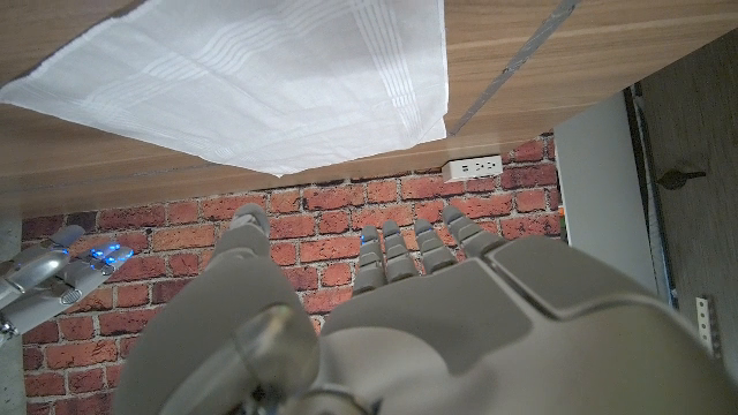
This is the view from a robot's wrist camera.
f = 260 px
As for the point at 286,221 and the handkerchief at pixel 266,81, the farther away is the point at 286,221.
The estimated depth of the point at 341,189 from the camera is 77 centimetres.
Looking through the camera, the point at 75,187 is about 53 centimetres away.
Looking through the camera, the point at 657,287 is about 140 centimetres away.
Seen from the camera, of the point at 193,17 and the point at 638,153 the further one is the point at 638,153.
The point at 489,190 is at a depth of 77 centimetres.
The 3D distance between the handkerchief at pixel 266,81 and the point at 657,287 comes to 210 centimetres.
